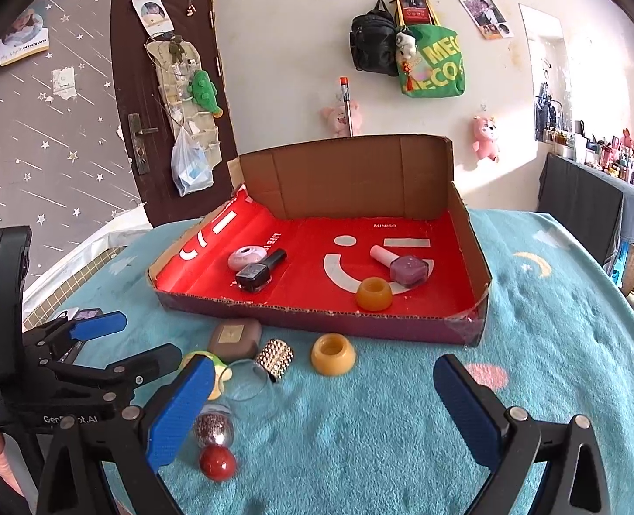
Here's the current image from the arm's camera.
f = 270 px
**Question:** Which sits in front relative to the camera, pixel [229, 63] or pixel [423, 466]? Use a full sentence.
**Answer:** Checking pixel [229, 63] against pixel [423, 466], the one with less depth is pixel [423, 466].

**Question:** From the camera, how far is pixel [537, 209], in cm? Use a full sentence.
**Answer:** In this image, the depth of pixel [537, 209] is roughly 120.0 centimetres.

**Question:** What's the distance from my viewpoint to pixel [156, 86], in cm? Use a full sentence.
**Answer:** Pixel [156, 86] sits 82.9 centimetres from the camera.

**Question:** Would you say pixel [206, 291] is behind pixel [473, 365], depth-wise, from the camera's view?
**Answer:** yes

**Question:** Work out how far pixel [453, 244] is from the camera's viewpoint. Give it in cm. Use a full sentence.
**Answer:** Along the camera's viewing axis, pixel [453, 244] is 30.0 centimetres out.

